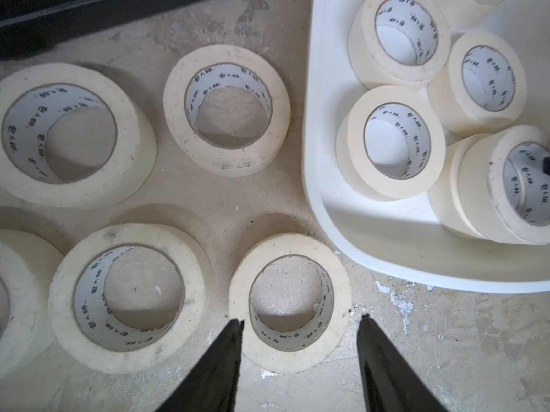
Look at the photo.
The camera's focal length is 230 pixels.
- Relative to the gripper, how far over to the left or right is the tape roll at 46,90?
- left 21.7 cm
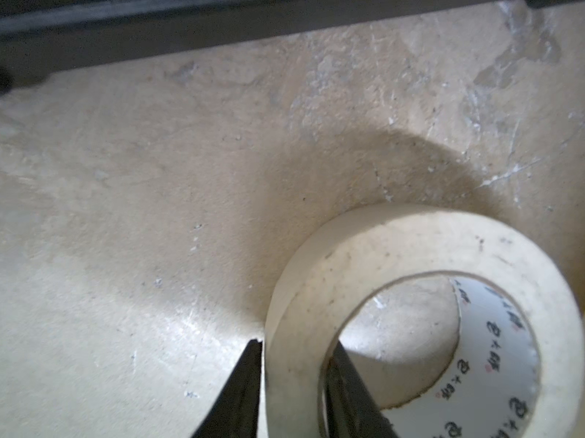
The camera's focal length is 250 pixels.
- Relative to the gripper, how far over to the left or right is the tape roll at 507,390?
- right 8.3 cm
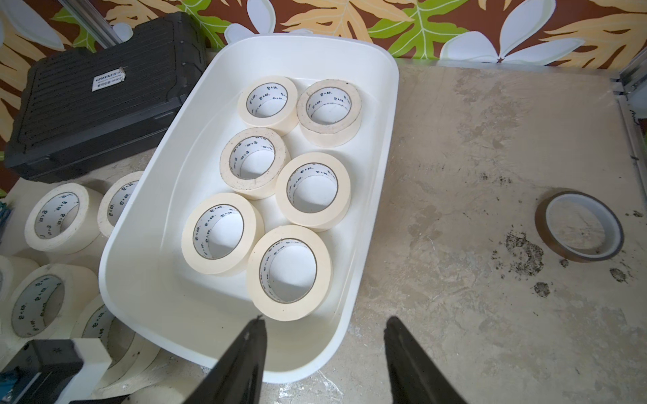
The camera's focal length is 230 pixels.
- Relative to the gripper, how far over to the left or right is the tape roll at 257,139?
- left 11.8 cm
